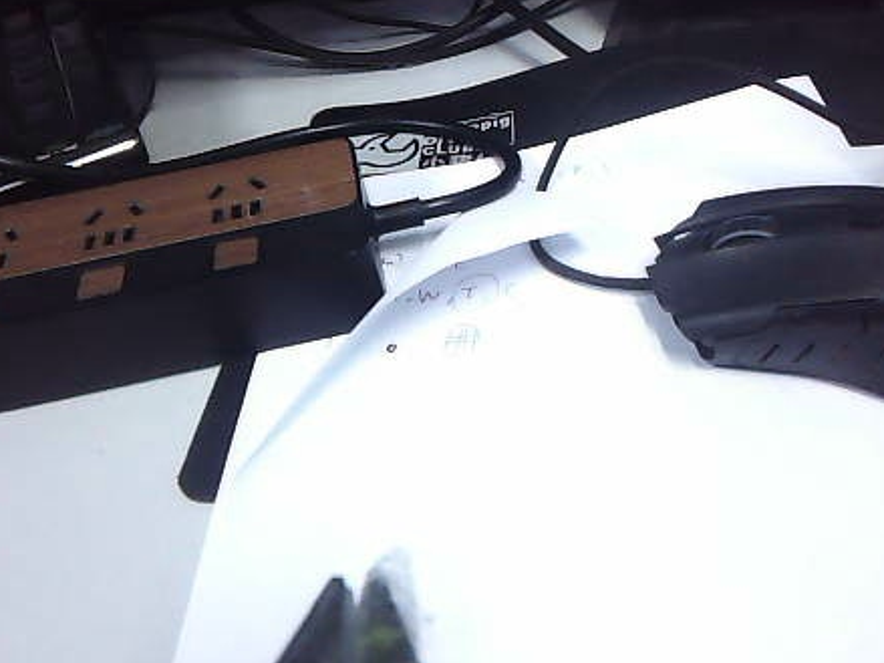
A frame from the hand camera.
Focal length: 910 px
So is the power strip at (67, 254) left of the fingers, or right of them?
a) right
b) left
b
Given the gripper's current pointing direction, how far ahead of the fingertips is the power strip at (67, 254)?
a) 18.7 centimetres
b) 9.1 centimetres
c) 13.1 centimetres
a
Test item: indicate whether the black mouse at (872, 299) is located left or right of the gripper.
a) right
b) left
a
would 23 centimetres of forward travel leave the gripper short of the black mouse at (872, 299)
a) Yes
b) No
b
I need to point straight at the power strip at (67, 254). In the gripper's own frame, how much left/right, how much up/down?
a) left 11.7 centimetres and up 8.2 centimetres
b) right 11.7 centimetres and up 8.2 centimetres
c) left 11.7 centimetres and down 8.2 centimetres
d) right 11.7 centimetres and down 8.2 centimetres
c
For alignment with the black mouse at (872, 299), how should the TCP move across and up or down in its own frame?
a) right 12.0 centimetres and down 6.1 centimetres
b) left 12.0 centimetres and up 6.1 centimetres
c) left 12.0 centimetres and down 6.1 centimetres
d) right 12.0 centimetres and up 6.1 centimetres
a
